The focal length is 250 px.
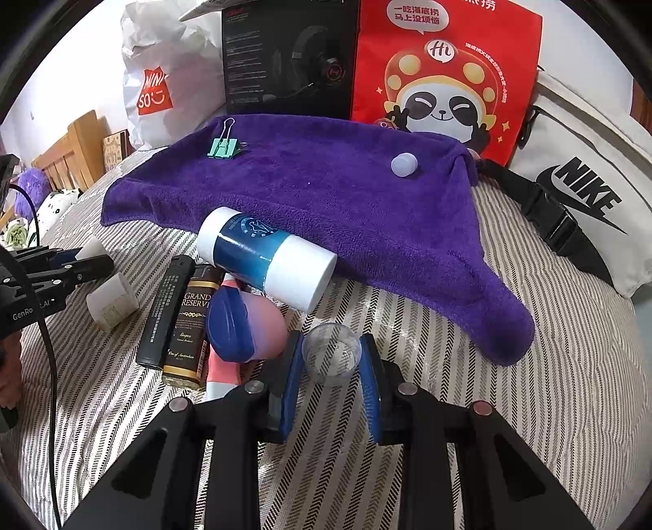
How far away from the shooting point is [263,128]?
292 millimetres

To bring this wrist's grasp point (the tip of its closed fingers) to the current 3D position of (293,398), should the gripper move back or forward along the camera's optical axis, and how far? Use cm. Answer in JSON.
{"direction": "back", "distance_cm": 5.0}

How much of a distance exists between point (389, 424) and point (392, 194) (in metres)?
0.20

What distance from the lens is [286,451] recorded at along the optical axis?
0.300 ft

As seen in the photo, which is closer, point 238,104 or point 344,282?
point 344,282

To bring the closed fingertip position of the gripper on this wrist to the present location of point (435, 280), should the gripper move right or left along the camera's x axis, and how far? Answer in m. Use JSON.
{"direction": "right", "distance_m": 0.053}

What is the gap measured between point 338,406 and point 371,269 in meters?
0.07

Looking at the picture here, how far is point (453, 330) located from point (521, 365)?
55 millimetres

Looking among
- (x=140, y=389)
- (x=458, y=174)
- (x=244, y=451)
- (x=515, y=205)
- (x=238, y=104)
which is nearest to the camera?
(x=244, y=451)

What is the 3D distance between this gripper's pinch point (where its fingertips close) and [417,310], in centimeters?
5.3

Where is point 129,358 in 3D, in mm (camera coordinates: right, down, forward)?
(-123, 50, 110)

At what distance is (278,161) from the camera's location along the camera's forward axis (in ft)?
0.82

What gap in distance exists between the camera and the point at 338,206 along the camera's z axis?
197 millimetres

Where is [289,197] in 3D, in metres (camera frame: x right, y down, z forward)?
(-0.035, -0.067, 0.203)

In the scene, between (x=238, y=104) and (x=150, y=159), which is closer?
(x=150, y=159)

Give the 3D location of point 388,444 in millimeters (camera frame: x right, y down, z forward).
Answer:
(18, 51, 63)

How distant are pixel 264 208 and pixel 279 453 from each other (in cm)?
13.0

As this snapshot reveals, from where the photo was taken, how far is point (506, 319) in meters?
0.11

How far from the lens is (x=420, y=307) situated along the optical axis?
142 mm

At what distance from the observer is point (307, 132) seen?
28.1cm

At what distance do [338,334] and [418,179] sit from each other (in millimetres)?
192

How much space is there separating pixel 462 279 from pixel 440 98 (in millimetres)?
254

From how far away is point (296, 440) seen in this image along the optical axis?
0.313 ft

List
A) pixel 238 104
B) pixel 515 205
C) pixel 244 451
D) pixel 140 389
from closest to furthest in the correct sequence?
1. pixel 244 451
2. pixel 140 389
3. pixel 515 205
4. pixel 238 104

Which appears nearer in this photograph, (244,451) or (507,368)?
(244,451)

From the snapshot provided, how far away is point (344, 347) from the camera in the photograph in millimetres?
121

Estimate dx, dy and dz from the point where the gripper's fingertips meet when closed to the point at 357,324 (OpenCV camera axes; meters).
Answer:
(0.013, -0.011, 0.006)
